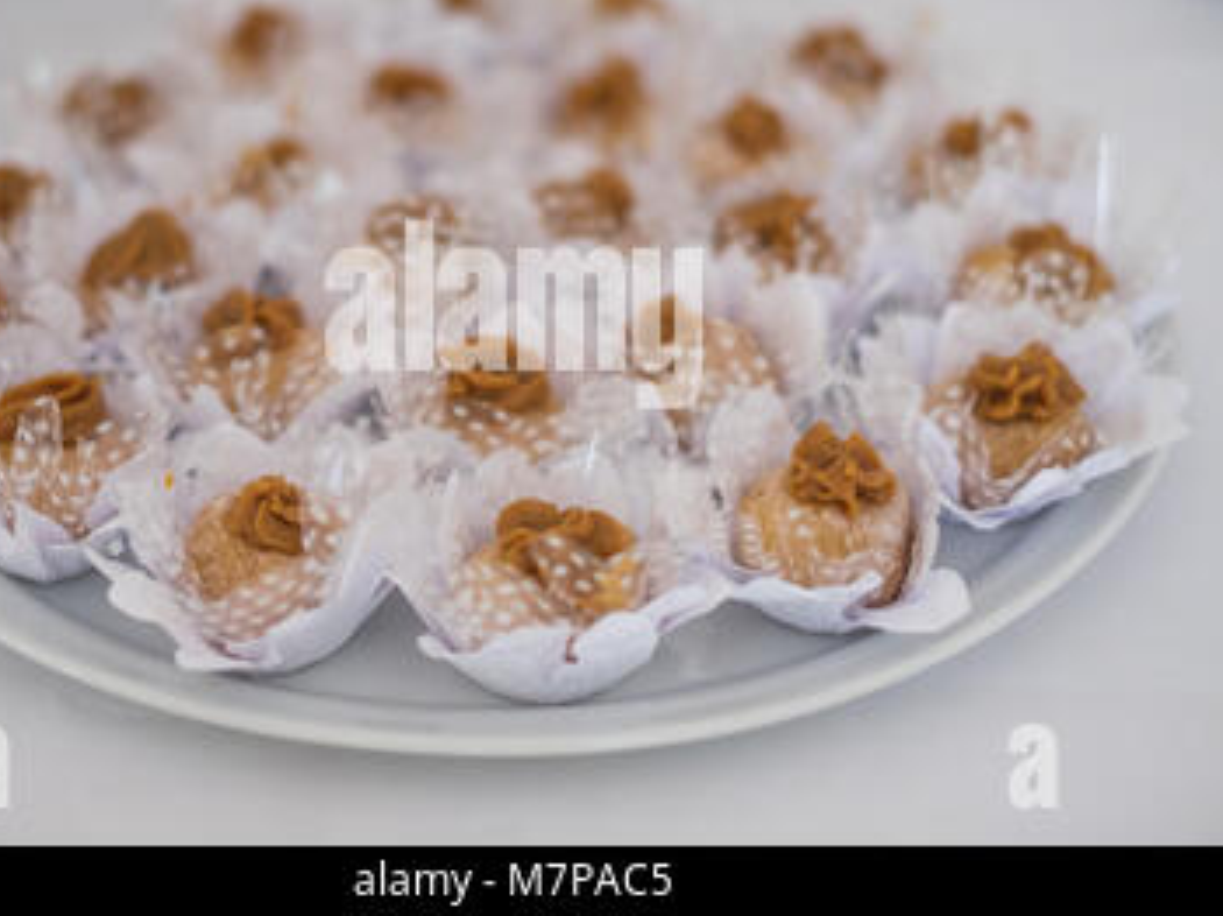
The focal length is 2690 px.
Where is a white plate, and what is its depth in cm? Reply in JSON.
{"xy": [442, 700], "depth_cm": 55.7}
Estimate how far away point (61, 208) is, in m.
0.677
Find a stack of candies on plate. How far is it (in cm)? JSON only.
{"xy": [469, 449], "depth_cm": 58.9}
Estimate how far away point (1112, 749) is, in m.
0.554
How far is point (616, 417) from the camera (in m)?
0.596
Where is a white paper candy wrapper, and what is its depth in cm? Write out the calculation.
Location: (539, 645)
Opposite edges: (386, 540), (704, 613)
Size in pixels = √((704 − 386)² + (613 − 540)²) = 326 px
Actual size ≈ 6.7 cm
Depth = focal length × actual size / size in pixels = 2690 × 6.7 / 326 = 55.3 cm
